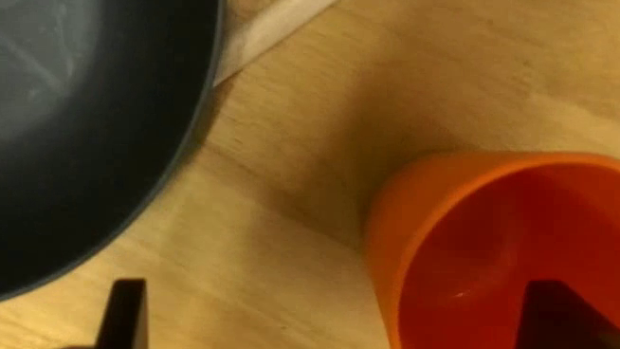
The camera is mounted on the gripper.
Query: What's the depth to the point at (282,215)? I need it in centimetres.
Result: 25.7 cm.
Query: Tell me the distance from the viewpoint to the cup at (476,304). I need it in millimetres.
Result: 262 mm.
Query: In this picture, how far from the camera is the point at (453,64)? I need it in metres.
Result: 0.255 m.
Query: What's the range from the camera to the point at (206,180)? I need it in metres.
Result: 0.251 m.
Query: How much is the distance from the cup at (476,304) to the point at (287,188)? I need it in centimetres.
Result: 8.1 cm.
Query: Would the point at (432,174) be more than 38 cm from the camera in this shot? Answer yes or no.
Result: No.
